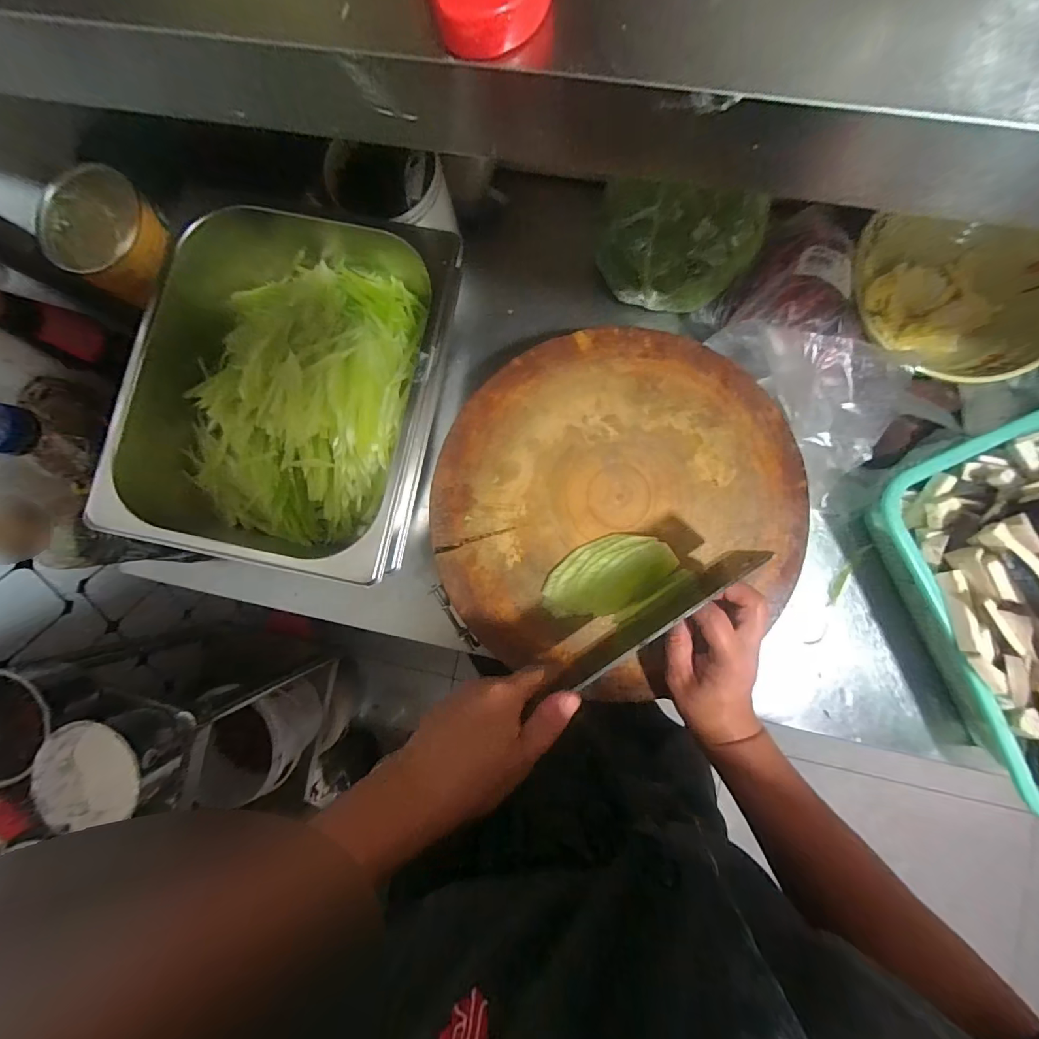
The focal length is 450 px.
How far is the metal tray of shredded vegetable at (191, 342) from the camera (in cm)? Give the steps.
Opposite edges: (316, 216), (236, 562)
Physical size ≈ 33.6 cm
Apparent size = √((316 − 236)² + (562 − 216)²) = 355 px
Distance = focal length × physical size ÷ apparent size = 450 × 33.6 ÷ 355 = 42.6 cm
